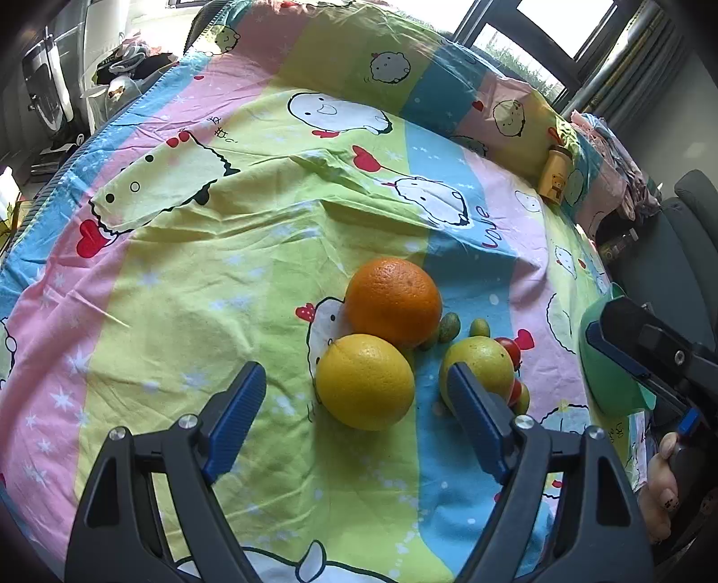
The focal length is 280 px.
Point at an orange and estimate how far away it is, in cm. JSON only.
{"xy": [392, 300], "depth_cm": 15.5}
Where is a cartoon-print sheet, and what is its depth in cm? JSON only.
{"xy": [223, 225], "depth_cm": 19.2}
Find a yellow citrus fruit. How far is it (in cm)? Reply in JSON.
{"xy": [365, 379], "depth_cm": 12.8}
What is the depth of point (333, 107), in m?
0.348
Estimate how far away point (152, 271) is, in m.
0.154
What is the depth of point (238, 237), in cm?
18.9
